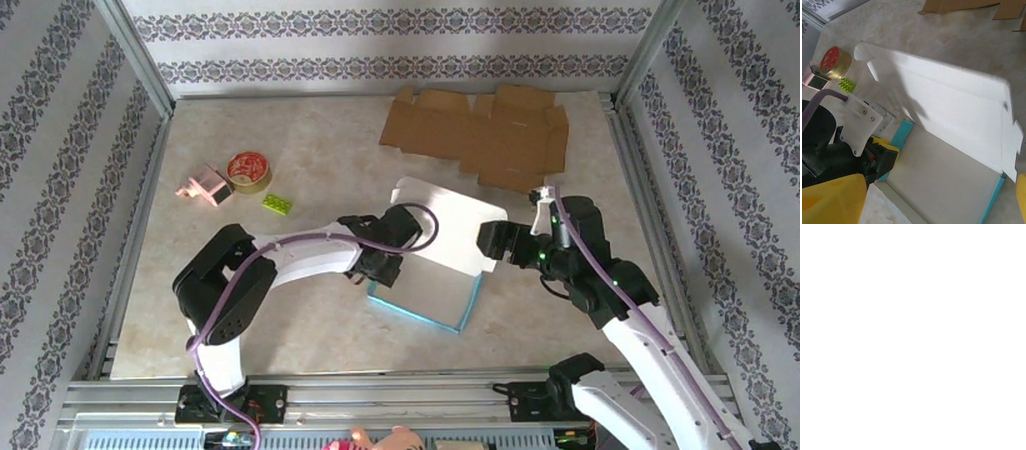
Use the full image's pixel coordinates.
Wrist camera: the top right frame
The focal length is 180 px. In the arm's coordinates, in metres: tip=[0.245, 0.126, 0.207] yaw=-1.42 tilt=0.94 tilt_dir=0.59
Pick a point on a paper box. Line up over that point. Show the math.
Paper box: pixel (942, 179)
Going straight down, the gripper lands at: (1011, 183)
Offset right in the picture ≈ -0.108 m
Offset up in the picture ≈ 0.007 m
Picture right, in the arm's axes = (cos(yaw), sin(yaw)) = (cos(-1.42), sin(-1.42)) = (0.150, -0.989)
Picture up, in the arm's axes = (-sin(yaw), cos(yaw)) = (0.989, 0.150)
Move = offset right · picture right + offset up · picture up = -0.108 · (0.150, -0.989) + 0.007 · (0.989, 0.150) = (-0.009, 0.108) m
Goal = tip + move = (0.245, 0.126) + (-0.009, 0.108) = (0.236, 0.234) m
Distance to move = √((-0.009)² + 0.108²) = 0.108 m
Lined up before moving (within 0.02 m)? 0.108 ≥ 0.02, so no
